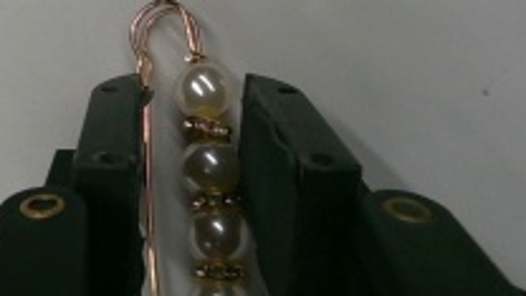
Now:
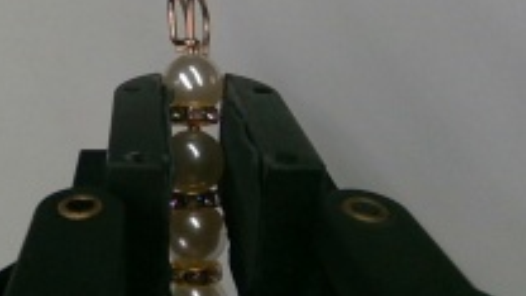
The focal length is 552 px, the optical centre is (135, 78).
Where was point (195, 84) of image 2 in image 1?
moved
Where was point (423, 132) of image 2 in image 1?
out of view
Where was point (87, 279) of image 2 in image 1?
on the gripper
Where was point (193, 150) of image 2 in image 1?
moved
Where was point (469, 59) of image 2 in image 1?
out of view
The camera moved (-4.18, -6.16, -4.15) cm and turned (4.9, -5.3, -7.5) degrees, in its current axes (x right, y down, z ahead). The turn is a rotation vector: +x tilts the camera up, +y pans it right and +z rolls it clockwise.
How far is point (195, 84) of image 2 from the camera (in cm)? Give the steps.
In image 1: it moved, so can't triangulate
Depth ≈ 8.8 cm
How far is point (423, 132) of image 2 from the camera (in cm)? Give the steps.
In image 1: out of view, so can't triangulate
Depth ≈ 17.3 cm
